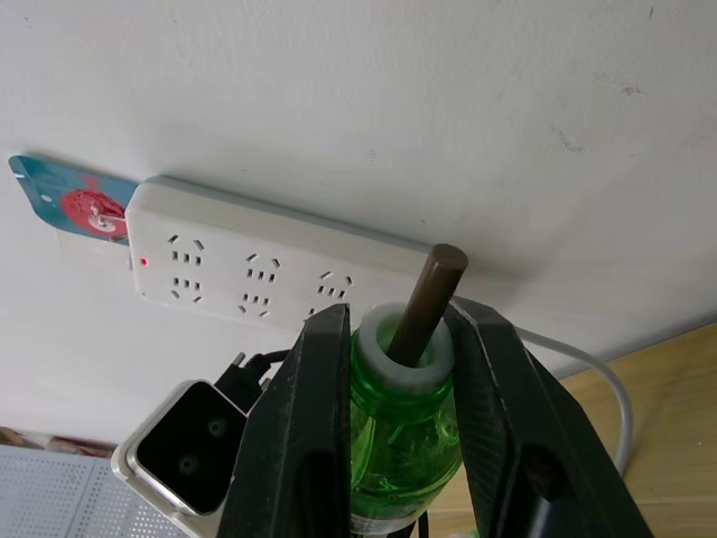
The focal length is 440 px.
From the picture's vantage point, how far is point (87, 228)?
0.28m

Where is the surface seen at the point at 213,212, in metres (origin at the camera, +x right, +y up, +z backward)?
(-0.077, 0.031, -0.232)

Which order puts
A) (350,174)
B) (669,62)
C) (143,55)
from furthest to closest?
(350,174), (143,55), (669,62)

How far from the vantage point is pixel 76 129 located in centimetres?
22.3

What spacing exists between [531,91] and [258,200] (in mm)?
153

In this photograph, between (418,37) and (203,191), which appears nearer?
(418,37)

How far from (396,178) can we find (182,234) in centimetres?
12.3

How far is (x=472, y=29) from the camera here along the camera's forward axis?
155mm

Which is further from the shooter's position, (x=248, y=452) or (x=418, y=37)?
(x=418, y=37)

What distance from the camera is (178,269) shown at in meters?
0.27

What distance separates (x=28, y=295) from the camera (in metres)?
0.38

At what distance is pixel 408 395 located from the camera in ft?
0.27

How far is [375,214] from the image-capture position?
25.0 cm

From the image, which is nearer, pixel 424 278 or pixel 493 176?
pixel 424 278

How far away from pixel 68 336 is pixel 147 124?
33.9 cm

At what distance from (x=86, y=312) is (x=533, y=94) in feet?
1.32

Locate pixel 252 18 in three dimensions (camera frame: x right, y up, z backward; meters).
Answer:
(-0.040, 0.094, -0.162)

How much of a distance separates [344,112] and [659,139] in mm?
133

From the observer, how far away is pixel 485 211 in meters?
0.23

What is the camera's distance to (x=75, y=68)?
0.628ft

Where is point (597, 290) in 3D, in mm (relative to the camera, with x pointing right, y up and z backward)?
(155, -13, -284)

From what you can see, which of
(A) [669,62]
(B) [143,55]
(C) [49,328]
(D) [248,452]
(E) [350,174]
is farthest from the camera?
(C) [49,328]

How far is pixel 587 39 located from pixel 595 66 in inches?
0.46
